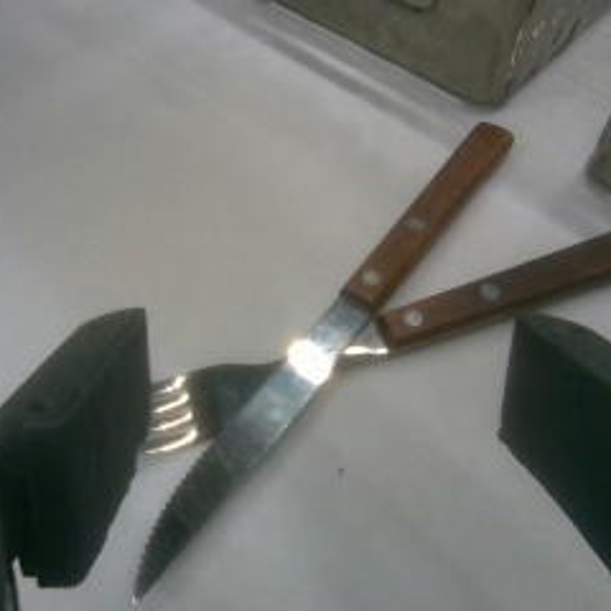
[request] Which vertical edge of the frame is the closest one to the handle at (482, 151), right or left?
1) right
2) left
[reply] 1)
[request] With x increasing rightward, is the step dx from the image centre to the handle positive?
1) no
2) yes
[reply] 2)
